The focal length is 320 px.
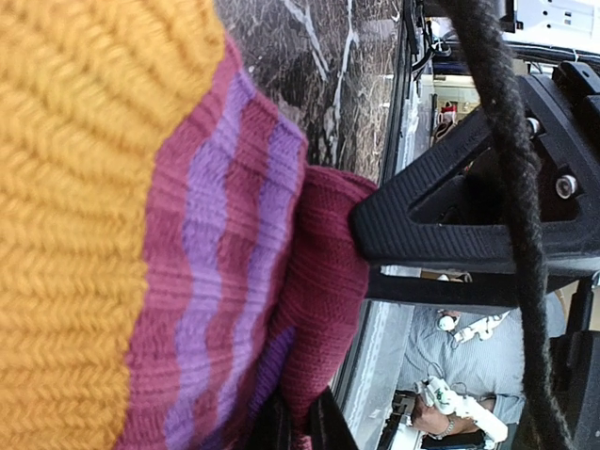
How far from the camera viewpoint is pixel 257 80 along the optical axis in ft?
0.267

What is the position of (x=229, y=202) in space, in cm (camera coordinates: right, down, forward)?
(-1.4, -0.4, 6.2)

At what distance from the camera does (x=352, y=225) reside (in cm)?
8.4

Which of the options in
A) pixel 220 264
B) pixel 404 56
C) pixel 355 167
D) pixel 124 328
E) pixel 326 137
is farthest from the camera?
pixel 404 56

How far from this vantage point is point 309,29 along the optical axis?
0.105 meters

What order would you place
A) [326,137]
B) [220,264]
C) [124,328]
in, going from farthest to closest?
[326,137] > [220,264] > [124,328]

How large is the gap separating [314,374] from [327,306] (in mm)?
18

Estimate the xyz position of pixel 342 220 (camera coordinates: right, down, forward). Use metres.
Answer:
(0.011, -0.001, 0.084)

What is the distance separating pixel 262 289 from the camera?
77mm

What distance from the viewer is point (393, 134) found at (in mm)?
260

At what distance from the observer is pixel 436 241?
0.256ft

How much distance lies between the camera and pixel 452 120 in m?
0.628

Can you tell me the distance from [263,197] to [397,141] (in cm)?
24.0

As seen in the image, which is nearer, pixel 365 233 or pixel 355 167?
pixel 365 233

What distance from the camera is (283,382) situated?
7.8 cm

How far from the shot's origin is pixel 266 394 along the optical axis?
7.9 cm

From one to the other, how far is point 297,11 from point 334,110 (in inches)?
1.92

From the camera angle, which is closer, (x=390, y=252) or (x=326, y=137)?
(x=390, y=252)

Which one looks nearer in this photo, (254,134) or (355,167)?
(254,134)

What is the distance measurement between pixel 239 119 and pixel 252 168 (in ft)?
0.038

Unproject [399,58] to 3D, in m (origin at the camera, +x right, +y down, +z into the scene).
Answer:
(0.099, -0.164, 0.281)

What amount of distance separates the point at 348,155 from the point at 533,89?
3.63 inches

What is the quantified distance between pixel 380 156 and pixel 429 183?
0.477ft
